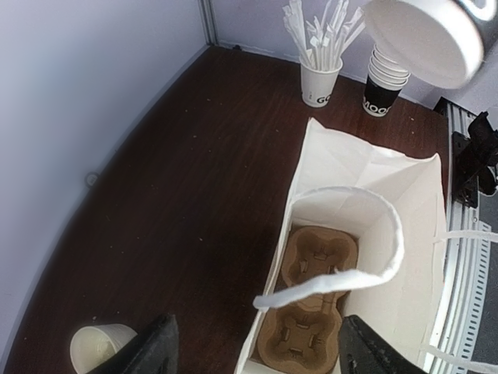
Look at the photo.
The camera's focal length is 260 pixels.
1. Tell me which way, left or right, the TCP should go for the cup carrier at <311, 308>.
Right.
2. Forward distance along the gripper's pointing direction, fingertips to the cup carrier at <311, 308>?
17.3 cm.
